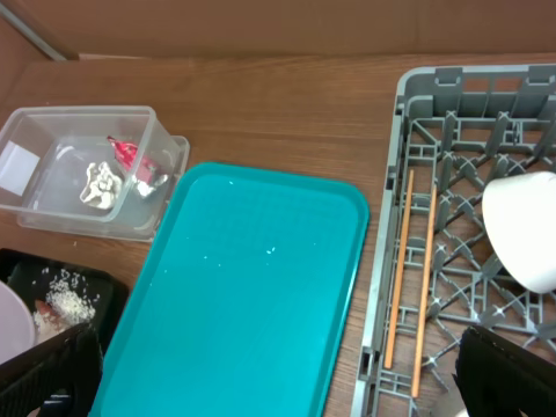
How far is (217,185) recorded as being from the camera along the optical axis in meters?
0.59

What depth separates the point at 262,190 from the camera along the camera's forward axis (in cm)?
55.9

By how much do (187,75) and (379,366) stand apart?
23.73 inches

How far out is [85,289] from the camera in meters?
0.59

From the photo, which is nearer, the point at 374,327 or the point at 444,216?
the point at 374,327

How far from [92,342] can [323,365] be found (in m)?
0.39

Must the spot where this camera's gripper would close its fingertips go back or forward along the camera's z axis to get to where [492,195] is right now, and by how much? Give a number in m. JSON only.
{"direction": "forward", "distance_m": 0.260}

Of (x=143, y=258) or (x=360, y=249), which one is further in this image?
(x=143, y=258)

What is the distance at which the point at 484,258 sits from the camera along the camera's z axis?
1.386ft

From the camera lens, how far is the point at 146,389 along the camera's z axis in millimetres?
491

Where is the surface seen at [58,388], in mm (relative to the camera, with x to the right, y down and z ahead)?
(-46, 38, 78)

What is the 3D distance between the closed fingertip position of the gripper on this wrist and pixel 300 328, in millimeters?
387

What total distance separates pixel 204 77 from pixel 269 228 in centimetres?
34.9

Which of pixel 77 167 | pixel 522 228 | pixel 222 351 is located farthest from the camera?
pixel 77 167

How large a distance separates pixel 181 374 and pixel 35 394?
1.503 feet

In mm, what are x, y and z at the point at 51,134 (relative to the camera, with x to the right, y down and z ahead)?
(-433, -141, 714)

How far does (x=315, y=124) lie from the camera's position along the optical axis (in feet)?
1.91

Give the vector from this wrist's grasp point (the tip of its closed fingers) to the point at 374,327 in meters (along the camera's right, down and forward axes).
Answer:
(0.091, 0.077, 0.259)

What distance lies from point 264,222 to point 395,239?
0.18 metres

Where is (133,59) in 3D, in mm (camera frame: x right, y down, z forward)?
(-306, -317, 794)

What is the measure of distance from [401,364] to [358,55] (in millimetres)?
468

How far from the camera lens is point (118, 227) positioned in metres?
0.59

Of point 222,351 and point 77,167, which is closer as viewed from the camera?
point 222,351

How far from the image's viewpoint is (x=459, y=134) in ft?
1.59

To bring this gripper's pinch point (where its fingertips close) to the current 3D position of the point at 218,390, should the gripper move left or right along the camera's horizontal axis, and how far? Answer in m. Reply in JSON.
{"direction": "left", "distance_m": 0.073}

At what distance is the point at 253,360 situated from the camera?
46.5 centimetres

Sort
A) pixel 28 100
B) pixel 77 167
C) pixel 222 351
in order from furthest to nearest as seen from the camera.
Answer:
pixel 28 100, pixel 77 167, pixel 222 351
